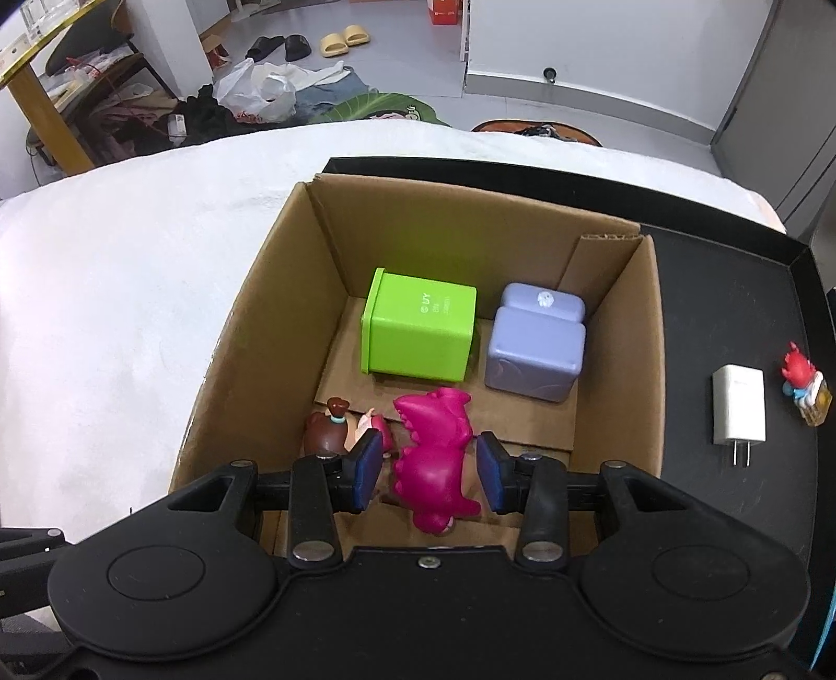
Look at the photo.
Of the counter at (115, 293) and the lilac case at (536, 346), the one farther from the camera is the counter.
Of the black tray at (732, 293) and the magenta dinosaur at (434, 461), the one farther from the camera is the black tray.
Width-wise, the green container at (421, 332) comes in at 5.2cm.
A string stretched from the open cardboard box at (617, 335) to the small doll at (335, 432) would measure 14.0cm.
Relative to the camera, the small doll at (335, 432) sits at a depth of 18.3cm.
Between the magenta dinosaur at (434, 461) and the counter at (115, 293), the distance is 33.0cm.
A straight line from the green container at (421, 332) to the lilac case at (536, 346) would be 5.4cm long.
